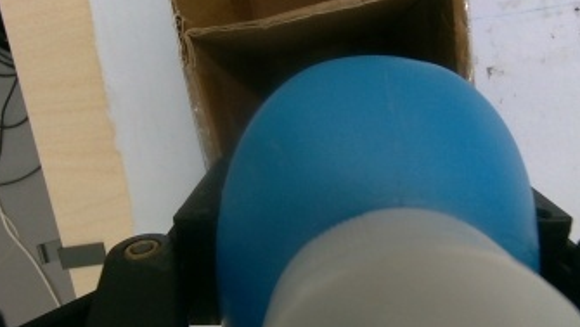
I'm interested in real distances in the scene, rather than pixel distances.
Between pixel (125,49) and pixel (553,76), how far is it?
33.5cm
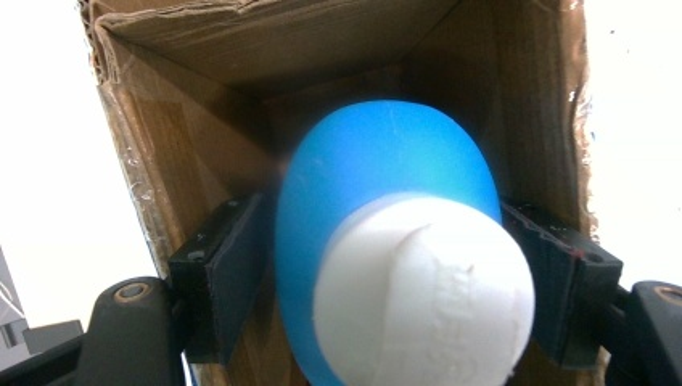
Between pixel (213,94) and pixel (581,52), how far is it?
10.9cm
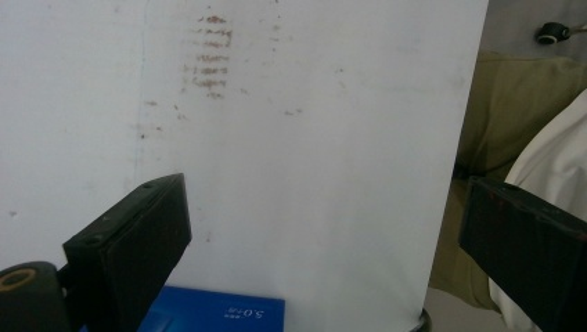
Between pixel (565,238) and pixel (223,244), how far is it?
26.1cm
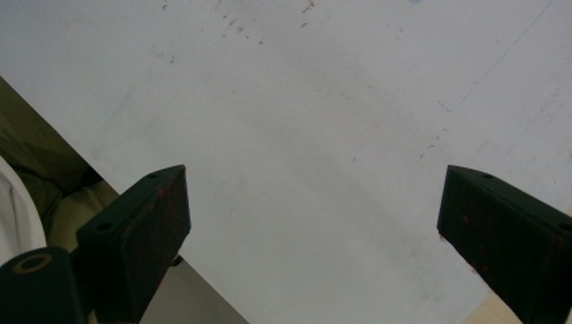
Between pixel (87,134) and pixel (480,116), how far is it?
33.4cm
